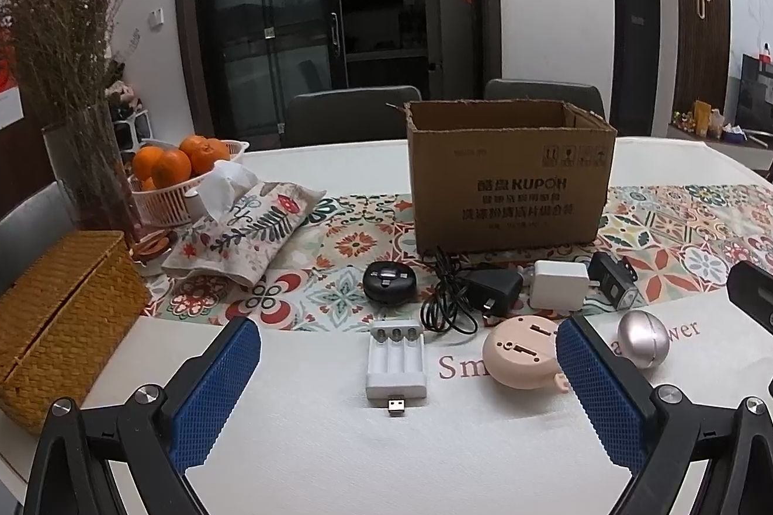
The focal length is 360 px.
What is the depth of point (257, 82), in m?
1.63
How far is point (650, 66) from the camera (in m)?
2.48
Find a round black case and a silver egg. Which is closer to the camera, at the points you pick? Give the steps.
Round black case: at (390, 282), depth ≈ 34.4 cm
Silver egg: at (643, 338), depth ≈ 24.3 cm
Comparison: 24.3 < 34.4
Answer: silver egg
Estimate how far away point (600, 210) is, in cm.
38.8
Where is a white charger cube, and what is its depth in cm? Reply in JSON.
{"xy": [558, 285], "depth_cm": 31.0}
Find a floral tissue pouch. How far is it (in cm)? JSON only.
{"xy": [243, 232], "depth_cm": 38.0}
